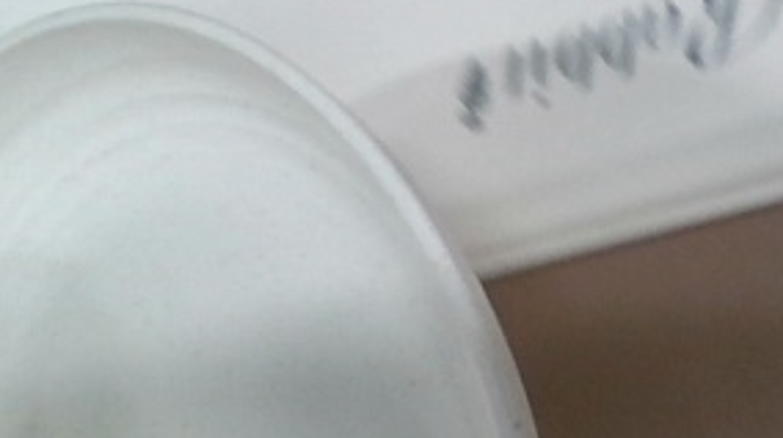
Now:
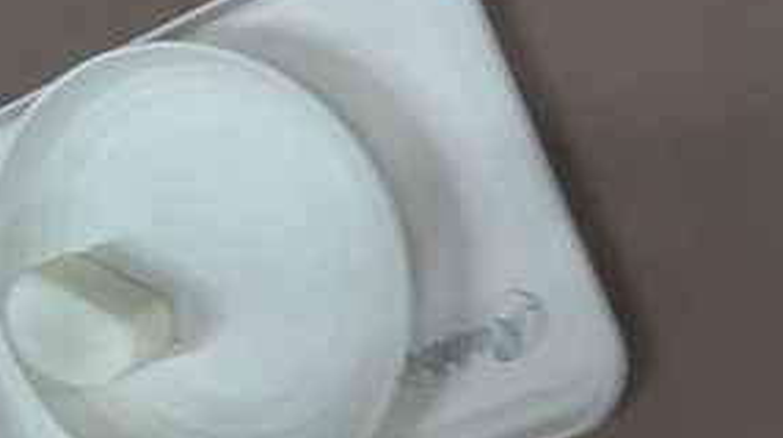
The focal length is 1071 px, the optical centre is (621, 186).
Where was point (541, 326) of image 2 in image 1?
[773, 6]
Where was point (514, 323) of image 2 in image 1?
out of view
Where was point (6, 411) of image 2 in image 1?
out of view
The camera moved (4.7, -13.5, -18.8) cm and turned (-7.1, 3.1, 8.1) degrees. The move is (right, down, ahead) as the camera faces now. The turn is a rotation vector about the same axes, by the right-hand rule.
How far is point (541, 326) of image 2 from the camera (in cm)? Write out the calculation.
Match in image 1: (773, 6)
Lens distortion: small
Without the rotation = (773, 6) rotated by (7.1, -3.1, -8.1) degrees = (681, -149)
Shift in y = -149 − 326 = -475 px
Pixels from centre = -149 − 186 = -335 px
Depth = (focal length × move down − pixels from centre × move ahead) / shift = (1071 × (-13.5) − (-335) × (-18.8)) / (-475) = (-14458.5 − 6298) / (-475) = -20756.5 / (-475) = 43.7 cm
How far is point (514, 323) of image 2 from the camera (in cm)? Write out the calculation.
Match in image 1: out of view, so can't triangulate
Depth by eye ≈ 43.7 cm
